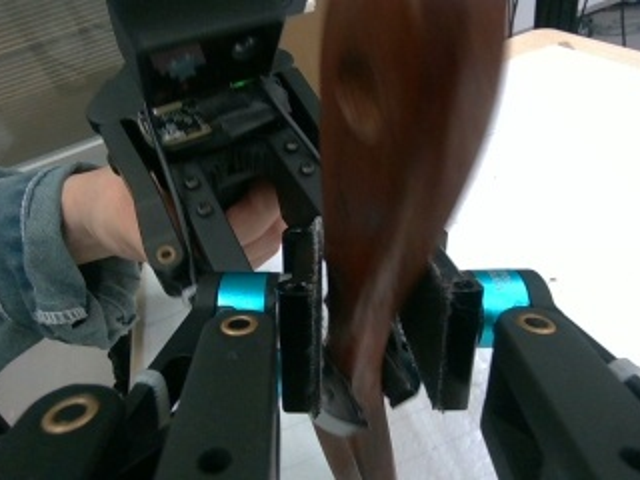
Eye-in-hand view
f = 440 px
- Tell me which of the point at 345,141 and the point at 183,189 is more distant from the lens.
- The point at 183,189
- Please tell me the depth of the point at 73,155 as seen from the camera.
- 232.5 centimetres
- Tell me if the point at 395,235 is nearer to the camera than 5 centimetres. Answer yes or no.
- No
